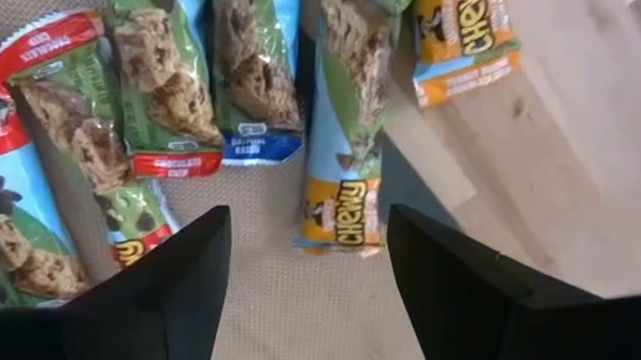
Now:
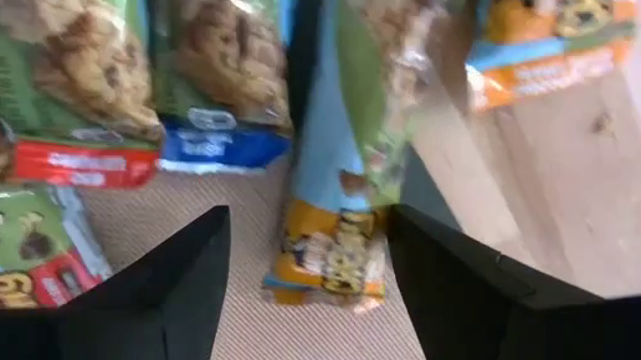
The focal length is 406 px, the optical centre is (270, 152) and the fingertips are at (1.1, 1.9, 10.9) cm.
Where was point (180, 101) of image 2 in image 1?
[232, 119]
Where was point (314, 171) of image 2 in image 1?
[321, 157]
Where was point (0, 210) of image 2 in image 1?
[126, 198]
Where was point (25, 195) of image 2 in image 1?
[138, 188]
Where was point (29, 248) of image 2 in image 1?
[142, 223]
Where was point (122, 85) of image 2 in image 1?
[198, 112]
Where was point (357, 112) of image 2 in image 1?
[342, 115]
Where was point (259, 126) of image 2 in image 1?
[281, 131]
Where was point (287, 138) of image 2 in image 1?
[301, 137]
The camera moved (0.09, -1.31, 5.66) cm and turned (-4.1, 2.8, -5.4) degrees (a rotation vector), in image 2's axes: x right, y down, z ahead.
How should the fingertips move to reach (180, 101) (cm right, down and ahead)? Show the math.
Match in image 1: (232, 119)
Lens distortion: small
Corrected for the turn = (232, 119) rotated by (4.1, -2.8, 5.4) degrees = (216, 85)
Parallax in x = 216 − 180 = 36 px
Pixels from centre = 216 − 270 = -54 px
Depth = (focal length × move right − pixels from centre × move ahead) ÷ parallax = (406 × 0.09 − (-54) × 5.66) ÷ 36 = (36.54 − (-305.64)) ÷ 36 = 342.18 ÷ 36 = 9.5 cm
Right of the camera = (x − centre x) × depth ÷ focal length = (180 − 270) × 9.5 ÷ 406 = -2.1 cm
Down from the camera = (y − centre y) × depth ÷ focal length = (101 − 152) × 9.5 ÷ 406 = -1.2 cm
Offset = (right, down, depth) − fingertips = (-2.1, -1.2, 9.5) − (1.1, 1.9, 10.9) = (-3.2, -3.1, -1.4) cm
If I closed now, would that point be between the fingertips? no
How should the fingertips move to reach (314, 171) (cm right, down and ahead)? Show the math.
Match in image 1: (321, 157)
Lens distortion: small
Corrected for the turn = (321, 157) rotated by (4.1, -2.8, 5.4) degrees = (302, 132)
Parallax in y = 132 − 171 = -39 px
Pixels from centre = 132 − 152 = -20 px
Depth = (focal length × move down − pixels from centre × move ahead) ÷ parallax = (406 × (-1.31) − (-20) × 5.66) ÷ (-39) = (-531.86 − (-113.2)) ÷ (-39) = -418.66 ÷ (-39) = 10.7 cm
Right of the camera = (x − centre x) × depth ÷ focal length = (314 − 270) × 10.7 ÷ 406 = 1.2 cm
Down from the camera = (y − centre y) × depth ÷ focal length = (171 − 152) × 10.7 ÷ 406 = 0.5 cm
Offset = (right, down, depth) − fingertips = (1.2, 0.5, 10.7) − (1.1, 1.9, 10.9) = (0.1, -1.4, -0.2) cm
If I closed now, would that point be between the fingertips? maybe
